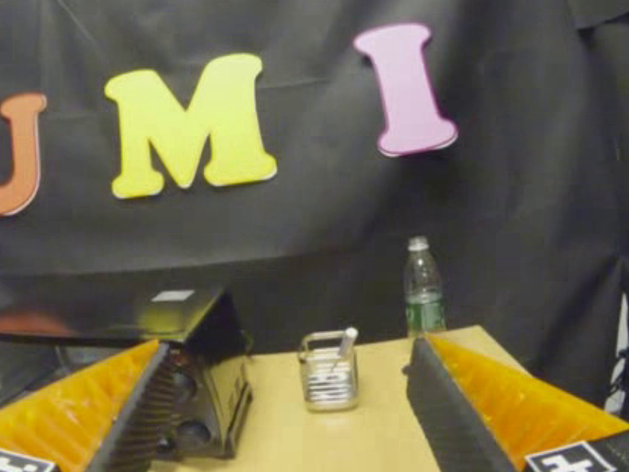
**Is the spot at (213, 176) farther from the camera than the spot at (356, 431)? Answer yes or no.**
yes

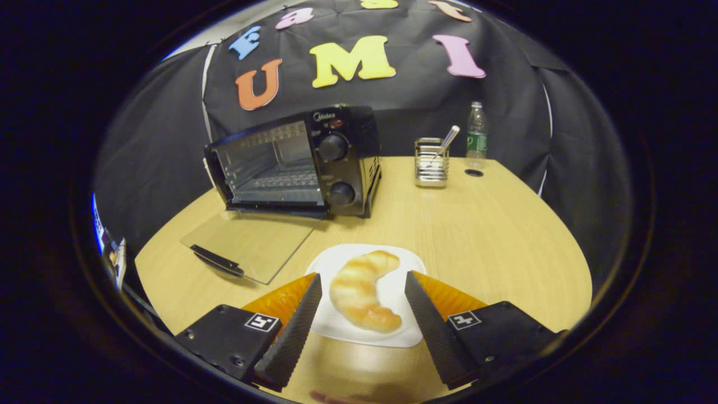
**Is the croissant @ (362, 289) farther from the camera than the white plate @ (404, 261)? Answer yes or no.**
no

